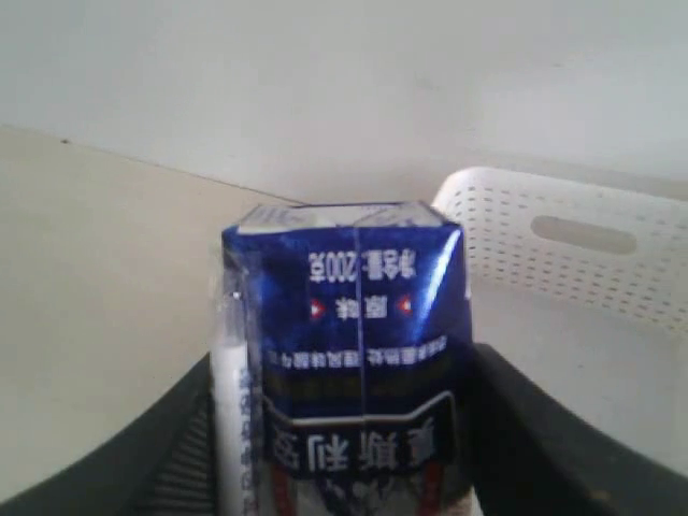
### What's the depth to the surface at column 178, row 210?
Approximately 452mm.

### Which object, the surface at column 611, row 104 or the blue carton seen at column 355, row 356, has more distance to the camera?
The surface at column 611, row 104.

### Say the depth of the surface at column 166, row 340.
Approximately 360mm.

